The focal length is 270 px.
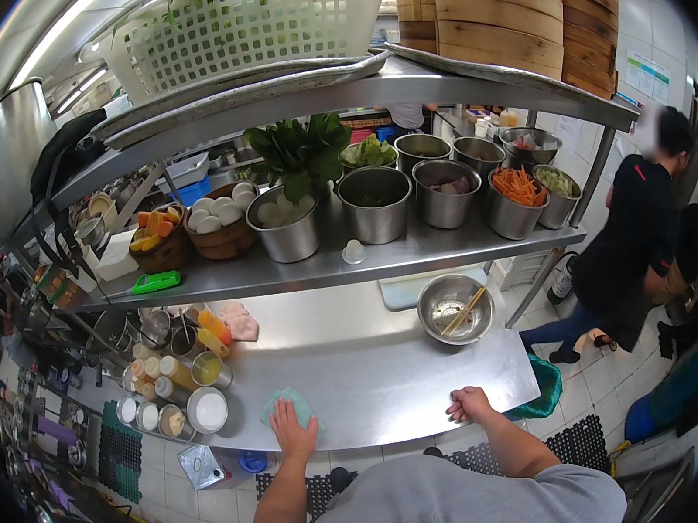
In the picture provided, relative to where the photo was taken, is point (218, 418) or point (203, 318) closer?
point (218, 418)

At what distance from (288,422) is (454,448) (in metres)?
1.079

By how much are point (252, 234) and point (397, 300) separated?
57.9 centimetres

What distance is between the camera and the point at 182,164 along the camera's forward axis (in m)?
2.239

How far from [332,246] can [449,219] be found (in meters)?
0.216

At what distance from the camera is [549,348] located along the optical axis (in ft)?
4.393

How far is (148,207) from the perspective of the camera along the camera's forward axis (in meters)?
2.619

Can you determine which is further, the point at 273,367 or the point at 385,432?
the point at 273,367

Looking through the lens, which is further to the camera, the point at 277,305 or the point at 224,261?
the point at 277,305

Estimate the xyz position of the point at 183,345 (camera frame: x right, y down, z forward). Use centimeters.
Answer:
(-60.1, 30.8, 80.6)

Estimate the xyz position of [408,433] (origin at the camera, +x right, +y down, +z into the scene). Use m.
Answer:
(0.169, 0.485, 0.627)

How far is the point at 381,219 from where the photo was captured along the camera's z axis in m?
0.440

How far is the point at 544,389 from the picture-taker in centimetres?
92.3

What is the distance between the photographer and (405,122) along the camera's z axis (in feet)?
6.942

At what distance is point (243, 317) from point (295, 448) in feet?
1.637

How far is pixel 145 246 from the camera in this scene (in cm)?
41.2

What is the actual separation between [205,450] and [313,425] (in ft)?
2.787

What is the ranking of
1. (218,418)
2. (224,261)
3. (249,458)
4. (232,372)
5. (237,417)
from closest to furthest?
(224,261) → (218,418) → (237,417) → (232,372) → (249,458)

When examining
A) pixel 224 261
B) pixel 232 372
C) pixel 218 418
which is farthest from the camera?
pixel 232 372

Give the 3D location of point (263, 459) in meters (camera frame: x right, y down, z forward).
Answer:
(-0.433, 1.018, 1.041)

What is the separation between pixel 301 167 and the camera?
42.2 cm

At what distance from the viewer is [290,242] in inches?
16.95

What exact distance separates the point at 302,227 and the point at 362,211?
0.100m
